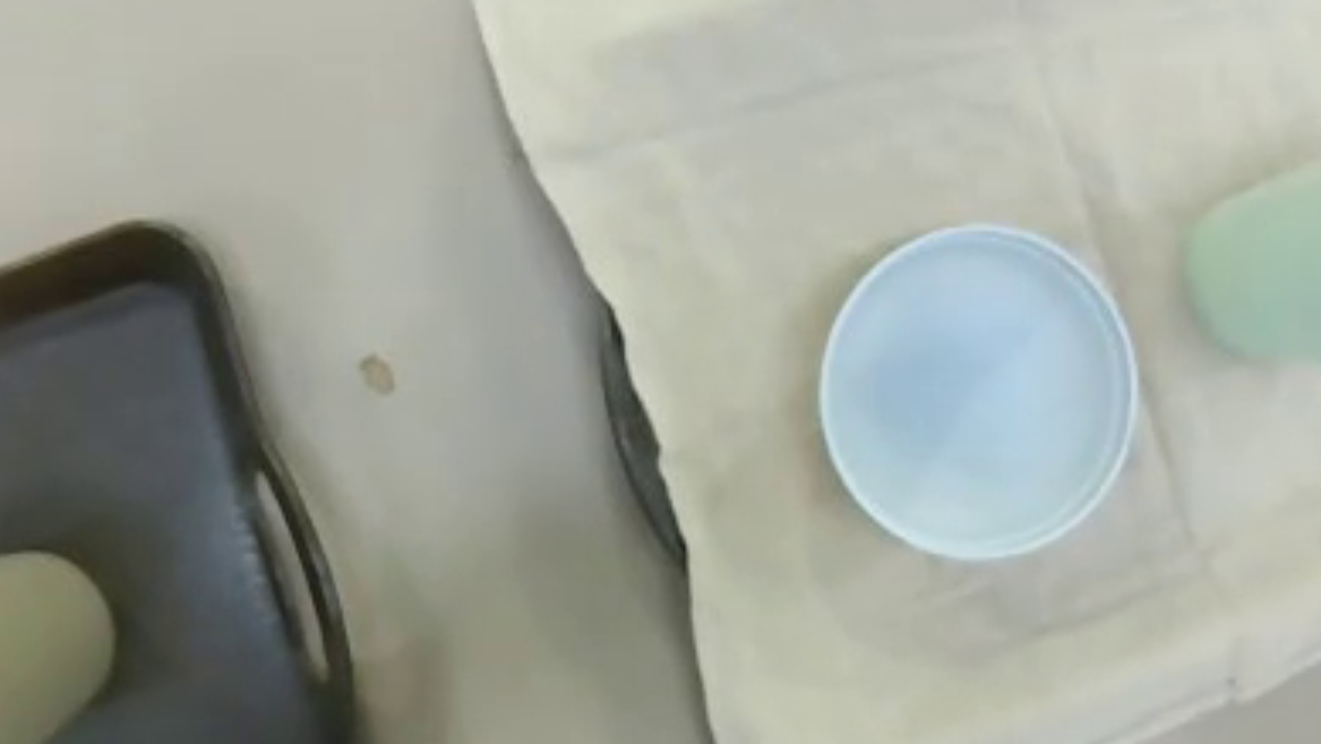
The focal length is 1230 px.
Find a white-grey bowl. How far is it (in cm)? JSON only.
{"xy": [979, 392], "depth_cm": 44.0}
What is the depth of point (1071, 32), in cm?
47.3
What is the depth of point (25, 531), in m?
0.440
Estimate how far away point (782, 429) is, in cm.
45.2
